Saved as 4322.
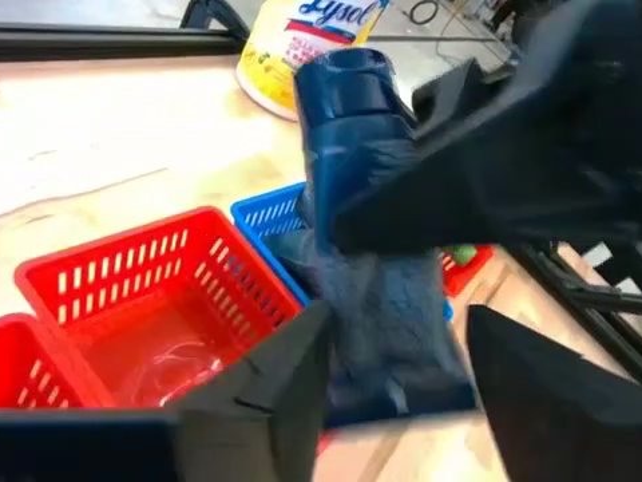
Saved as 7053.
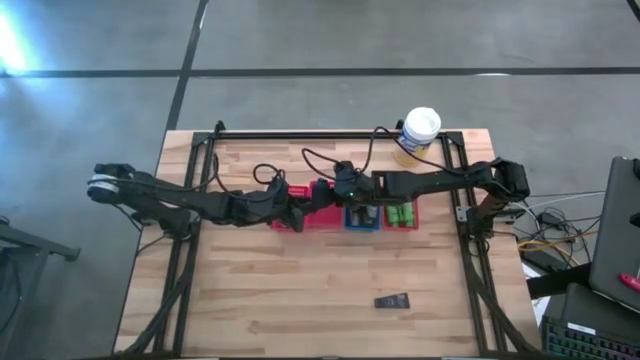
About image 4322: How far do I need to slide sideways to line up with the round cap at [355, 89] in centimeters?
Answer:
Left: 1.2 cm.
